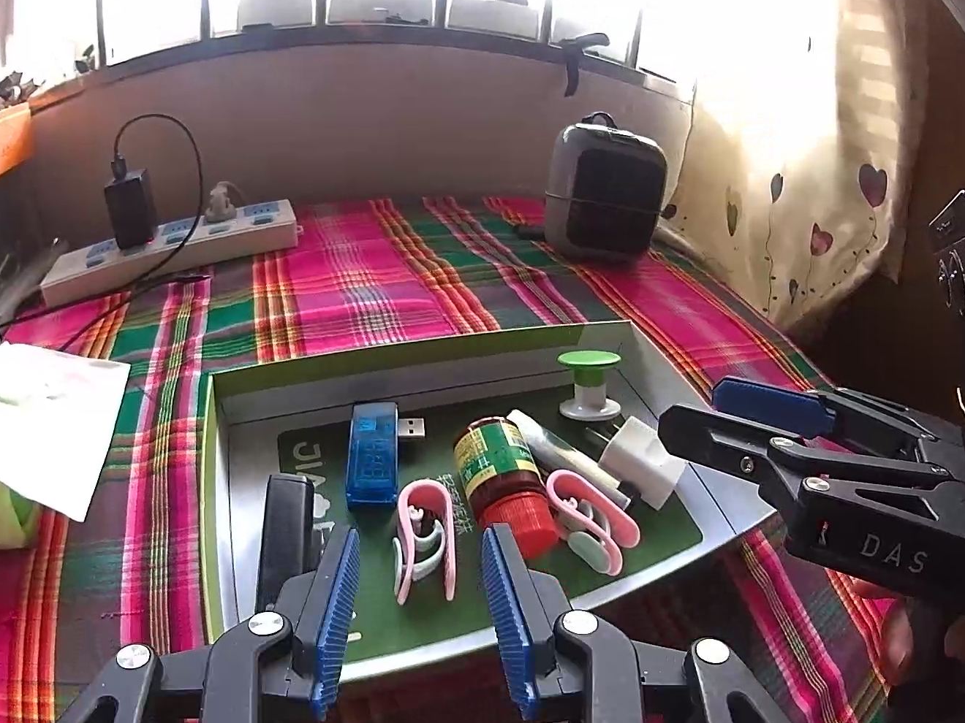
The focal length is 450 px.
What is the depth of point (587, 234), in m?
0.378
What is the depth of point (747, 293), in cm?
49.4
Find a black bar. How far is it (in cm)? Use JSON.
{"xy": [286, 532], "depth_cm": 15.3}
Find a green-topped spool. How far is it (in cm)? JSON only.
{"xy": [590, 382], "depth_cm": 22.2}
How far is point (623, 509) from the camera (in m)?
0.188
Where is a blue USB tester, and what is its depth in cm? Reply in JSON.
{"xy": [374, 456], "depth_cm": 19.5}
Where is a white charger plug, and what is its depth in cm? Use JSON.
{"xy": [642, 461], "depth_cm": 19.4}
